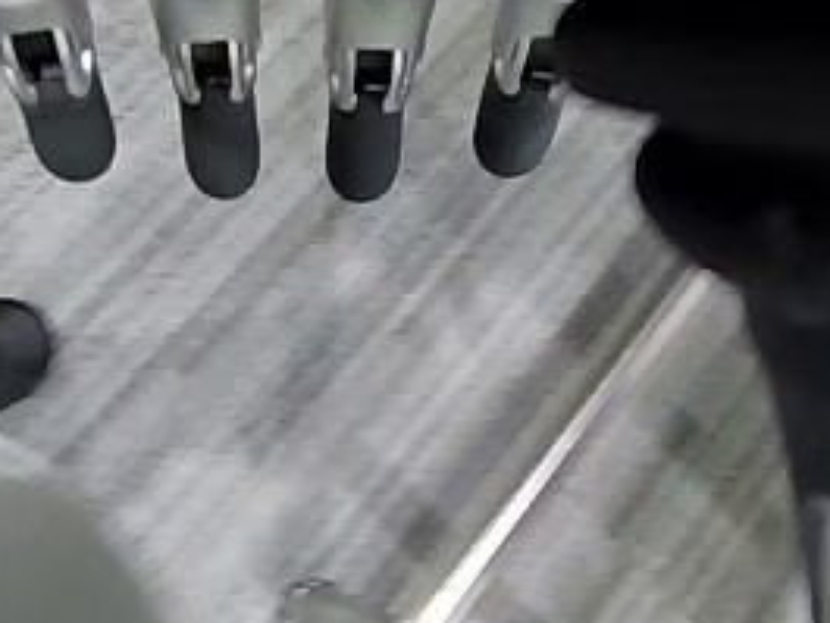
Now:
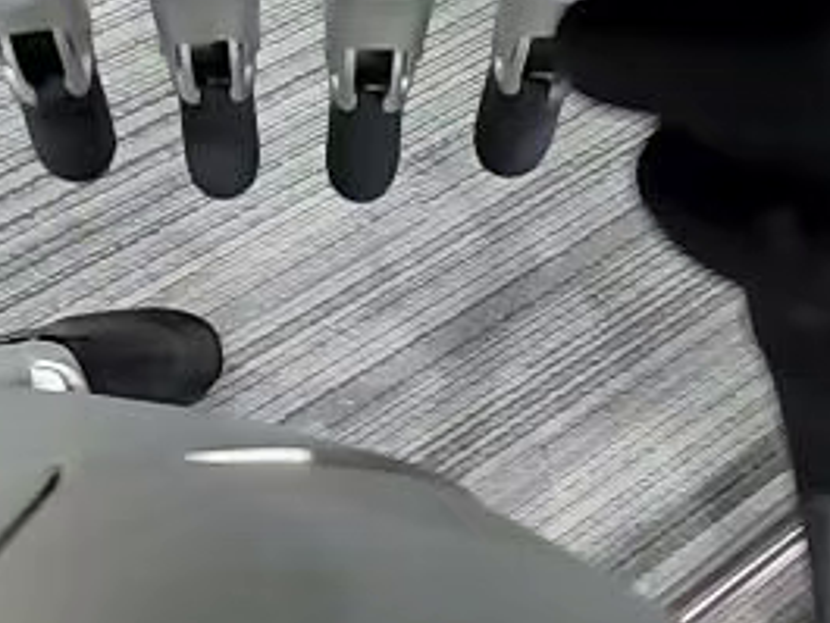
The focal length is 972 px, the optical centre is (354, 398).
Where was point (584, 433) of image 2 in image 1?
[439, 310]
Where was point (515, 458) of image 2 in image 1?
[378, 352]
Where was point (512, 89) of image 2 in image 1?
on the gripper
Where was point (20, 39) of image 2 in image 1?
on the gripper
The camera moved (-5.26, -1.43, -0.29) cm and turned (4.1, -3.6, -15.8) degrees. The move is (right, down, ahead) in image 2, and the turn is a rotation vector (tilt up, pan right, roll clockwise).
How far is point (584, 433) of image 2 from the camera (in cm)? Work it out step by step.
Match in image 1: (439, 310)
Lens distortion: small
With the camera's turn undone = (439, 310) rotated by (-4.1, 3.6, 15.8) degrees = (511, 413)
Parallax in x = 511 - 584 = -73 px
Pixels from centre = 511 - 354 = 157 px
Depth = (focal length * move right - pixels from centre * move ahead) / parallax = (972 * (-5.26) - 157 * (-0.29)) / (-73) = (-5112.72 - (-45.53)) / (-73) = -5067.19 / (-73) = 69.4 cm
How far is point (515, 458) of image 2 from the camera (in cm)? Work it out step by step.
Match in image 1: (378, 352)
Lens distortion: small
With the camera's turn undone = (378, 352) rotated by (-4.1, 3.6, 15.8) degrees = (441, 437)
Parallax in x = 441 - 515 = -74 px
Pixels from centre = 441 - 354 = 87 px
Depth = (focal length * move right - pixels from centre * move ahead) / parallax = (972 * (-5.26) - 87 * (-0.29)) / (-74) = (-5112.72 - (-25.23)) / (-74) = -5087.49 / (-74) = 68.7 cm
